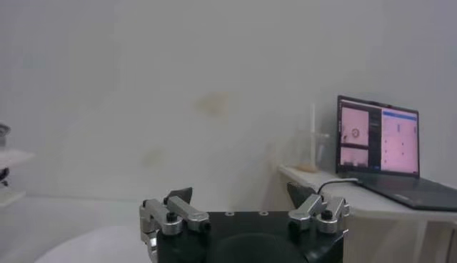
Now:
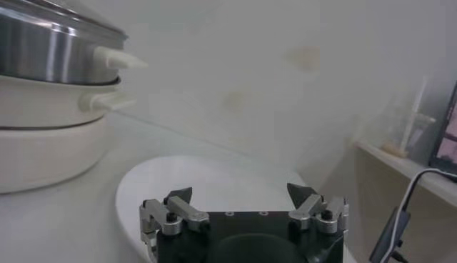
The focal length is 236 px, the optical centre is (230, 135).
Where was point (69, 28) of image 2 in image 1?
out of view
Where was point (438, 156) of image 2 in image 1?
[342, 163]
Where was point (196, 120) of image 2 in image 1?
[120, 185]
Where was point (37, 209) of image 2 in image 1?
out of view
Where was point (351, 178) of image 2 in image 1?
[283, 200]
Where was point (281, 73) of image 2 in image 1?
[193, 123]
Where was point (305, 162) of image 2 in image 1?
[237, 198]
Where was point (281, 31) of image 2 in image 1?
[184, 87]
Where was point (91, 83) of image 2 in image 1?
out of view
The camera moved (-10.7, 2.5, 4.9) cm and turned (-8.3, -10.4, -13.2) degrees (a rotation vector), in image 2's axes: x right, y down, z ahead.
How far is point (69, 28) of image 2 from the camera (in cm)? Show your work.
Same point in image 1: out of view, so can't triangulate
Depth by eye ≈ 25.7 cm
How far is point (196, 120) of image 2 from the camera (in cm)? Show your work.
Same point in image 1: (120, 185)
Lens distortion: small
Corrected for the turn = (120, 185) rotated by (8.3, 10.4, 13.2) degrees = (165, 129)
Parallax in x = 165 − 196 = -31 px
Pixels from centre = 165 − 230 = -65 px
Depth = (focal length × move right − pixels from centre × move ahead) / parallax = (236 × (-10.7) − (-65) × 4.9) / (-31) = (-2525.2 − (-318.5)) / (-31) = -2206.7 / (-31) = 71.2 cm
